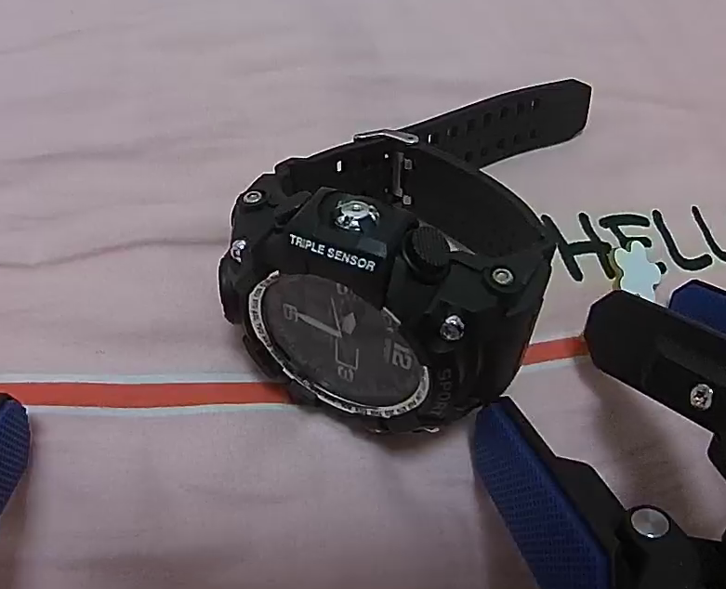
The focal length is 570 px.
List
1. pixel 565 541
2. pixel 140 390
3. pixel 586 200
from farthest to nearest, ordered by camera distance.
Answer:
pixel 586 200 → pixel 140 390 → pixel 565 541

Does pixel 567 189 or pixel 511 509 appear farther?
pixel 567 189

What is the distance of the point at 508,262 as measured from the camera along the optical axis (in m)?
0.10

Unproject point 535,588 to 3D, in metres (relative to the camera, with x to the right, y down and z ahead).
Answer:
(0.040, 0.063, 0.108)

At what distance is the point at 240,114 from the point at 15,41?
0.322 ft

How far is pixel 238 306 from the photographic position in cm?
11.3

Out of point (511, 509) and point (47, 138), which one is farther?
point (47, 138)

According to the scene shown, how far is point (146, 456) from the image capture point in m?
0.11

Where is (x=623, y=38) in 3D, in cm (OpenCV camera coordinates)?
(12.6, -11.3, 22.7)

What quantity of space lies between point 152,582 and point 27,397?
5.0 centimetres

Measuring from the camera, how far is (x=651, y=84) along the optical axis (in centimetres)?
21.2

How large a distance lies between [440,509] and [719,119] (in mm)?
210

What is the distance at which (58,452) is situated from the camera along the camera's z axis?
4.13 inches

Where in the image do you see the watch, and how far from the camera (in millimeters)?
[383, 308], 92 millimeters

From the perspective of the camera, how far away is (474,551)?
11.1 centimetres

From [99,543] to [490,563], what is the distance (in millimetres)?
80

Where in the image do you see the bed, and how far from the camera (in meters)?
(67, 85), 0.158 meters

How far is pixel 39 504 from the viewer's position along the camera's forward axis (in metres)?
0.10

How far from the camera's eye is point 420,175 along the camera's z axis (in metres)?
0.14
